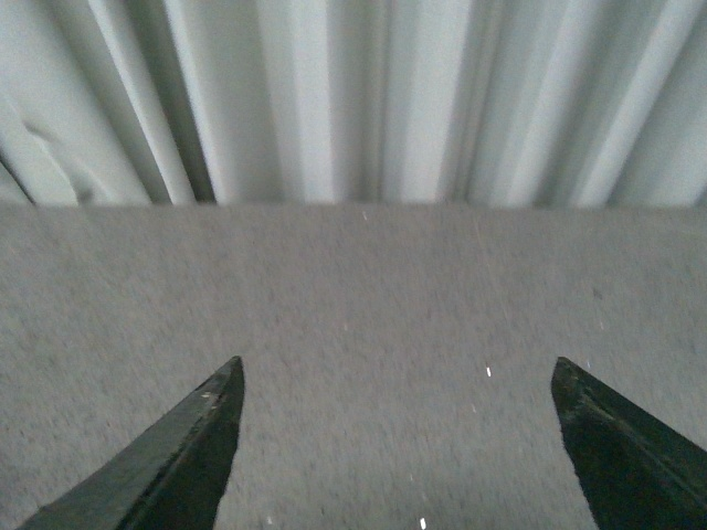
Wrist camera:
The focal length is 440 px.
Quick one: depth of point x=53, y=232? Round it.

Depth: 52 cm.

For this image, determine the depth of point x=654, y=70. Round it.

Close to 46 cm.

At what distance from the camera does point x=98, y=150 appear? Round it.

It's 51 cm away.

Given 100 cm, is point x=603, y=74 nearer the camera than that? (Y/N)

Y

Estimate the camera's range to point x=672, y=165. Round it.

Estimated at 55 cm.

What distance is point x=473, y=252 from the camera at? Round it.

Close to 50 cm.

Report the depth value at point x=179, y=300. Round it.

About 44 cm from the camera.

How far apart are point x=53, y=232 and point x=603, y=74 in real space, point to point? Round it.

Approximately 67 cm.

